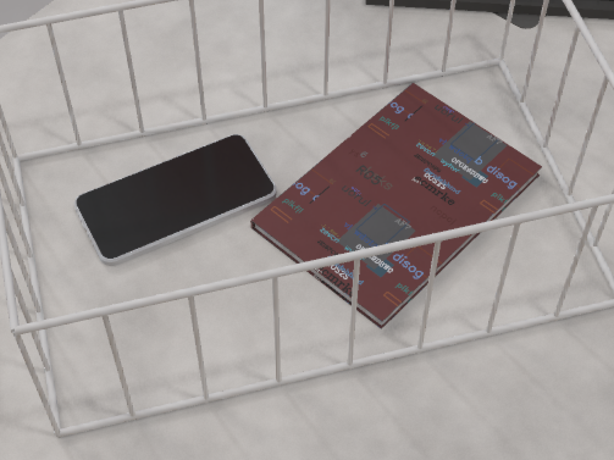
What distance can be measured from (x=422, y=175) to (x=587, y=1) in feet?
0.785

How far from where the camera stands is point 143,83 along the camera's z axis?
930 mm

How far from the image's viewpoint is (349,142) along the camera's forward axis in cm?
88.0

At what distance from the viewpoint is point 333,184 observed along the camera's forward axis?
85.5 centimetres

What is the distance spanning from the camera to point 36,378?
677mm

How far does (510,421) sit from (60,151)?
1.324 feet

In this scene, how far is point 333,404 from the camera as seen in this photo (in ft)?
2.495

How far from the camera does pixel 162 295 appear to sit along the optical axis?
0.644m

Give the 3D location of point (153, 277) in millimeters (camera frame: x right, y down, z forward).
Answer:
(-113, 35, 819)

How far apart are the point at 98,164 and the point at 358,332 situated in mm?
252

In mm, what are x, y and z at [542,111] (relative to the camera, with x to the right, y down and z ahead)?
(191, -96, 913)

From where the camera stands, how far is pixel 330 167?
34.05 inches

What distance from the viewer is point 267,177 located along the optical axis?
2.831ft
